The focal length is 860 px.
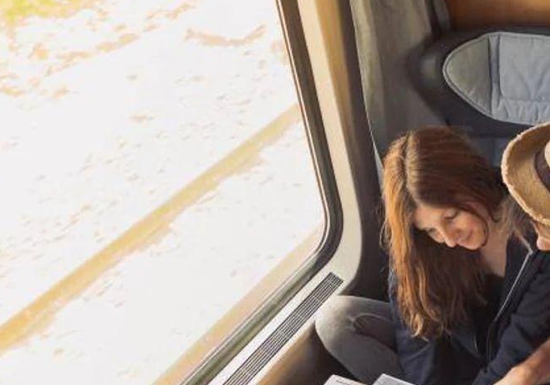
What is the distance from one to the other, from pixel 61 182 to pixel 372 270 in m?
1.11

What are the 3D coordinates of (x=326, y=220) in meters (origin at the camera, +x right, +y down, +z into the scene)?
(0.18, 0.10, 3.05)

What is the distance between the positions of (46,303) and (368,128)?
3.98ft

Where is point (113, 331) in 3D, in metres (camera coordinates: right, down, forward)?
(-0.56, 0.48, 2.97)

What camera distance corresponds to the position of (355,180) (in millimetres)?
2957

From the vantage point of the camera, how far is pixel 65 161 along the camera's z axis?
2.71 meters

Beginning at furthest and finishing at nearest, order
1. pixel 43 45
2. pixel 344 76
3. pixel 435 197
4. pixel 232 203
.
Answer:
1. pixel 232 203
2. pixel 344 76
3. pixel 43 45
4. pixel 435 197

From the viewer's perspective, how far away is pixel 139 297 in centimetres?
308

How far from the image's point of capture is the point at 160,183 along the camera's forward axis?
3081 mm

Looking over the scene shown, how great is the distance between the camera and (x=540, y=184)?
1.61 metres

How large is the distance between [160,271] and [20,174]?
0.76 meters

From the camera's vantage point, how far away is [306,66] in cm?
280

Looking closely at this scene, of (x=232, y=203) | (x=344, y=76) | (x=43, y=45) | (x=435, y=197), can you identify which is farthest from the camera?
(x=232, y=203)

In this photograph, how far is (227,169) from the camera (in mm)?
3393

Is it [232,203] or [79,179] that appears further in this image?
[232,203]

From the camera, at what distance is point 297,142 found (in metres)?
3.09

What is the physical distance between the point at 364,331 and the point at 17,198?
108cm

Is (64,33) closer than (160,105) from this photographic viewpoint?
Yes

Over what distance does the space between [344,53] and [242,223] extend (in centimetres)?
88

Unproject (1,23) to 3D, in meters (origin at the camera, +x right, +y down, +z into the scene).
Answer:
(-0.69, -0.42, 2.24)

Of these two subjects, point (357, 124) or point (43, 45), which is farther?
point (357, 124)

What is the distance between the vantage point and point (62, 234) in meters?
2.72

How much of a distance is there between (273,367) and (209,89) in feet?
3.65
